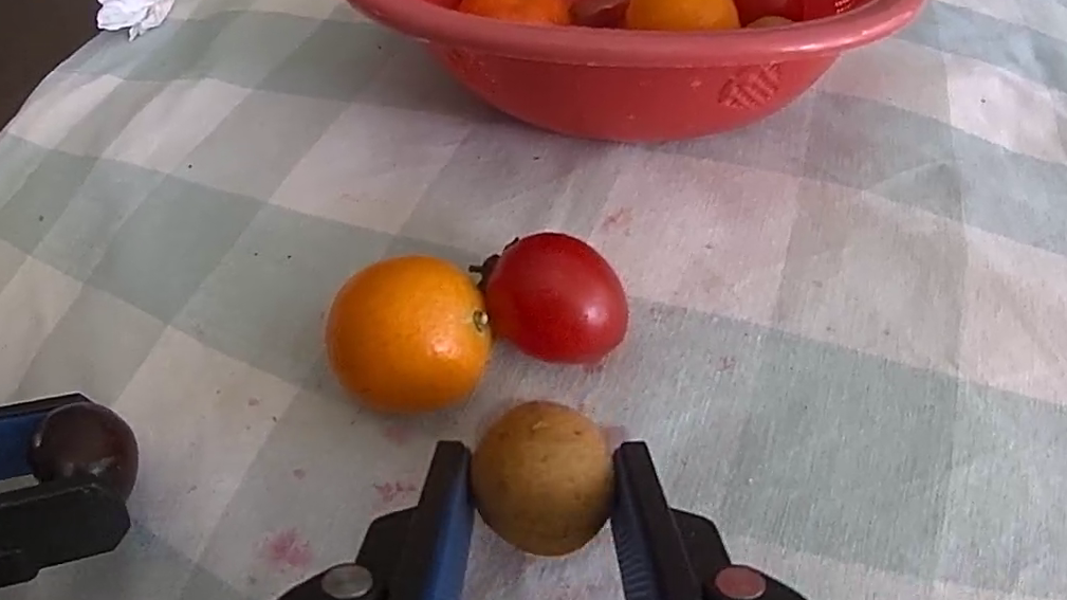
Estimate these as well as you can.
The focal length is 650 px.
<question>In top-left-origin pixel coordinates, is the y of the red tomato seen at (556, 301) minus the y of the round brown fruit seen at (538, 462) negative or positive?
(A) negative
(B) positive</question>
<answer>(A)</answer>
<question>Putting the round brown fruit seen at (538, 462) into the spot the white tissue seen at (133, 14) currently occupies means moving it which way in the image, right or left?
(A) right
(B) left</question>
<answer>(B)</answer>
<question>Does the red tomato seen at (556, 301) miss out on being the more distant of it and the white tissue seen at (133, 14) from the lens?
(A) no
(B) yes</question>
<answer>(B)</answer>
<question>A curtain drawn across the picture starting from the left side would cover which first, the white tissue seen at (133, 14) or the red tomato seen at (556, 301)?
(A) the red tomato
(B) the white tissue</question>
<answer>(B)</answer>
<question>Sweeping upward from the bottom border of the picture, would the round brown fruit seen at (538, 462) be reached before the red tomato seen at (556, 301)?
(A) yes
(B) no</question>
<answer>(A)</answer>
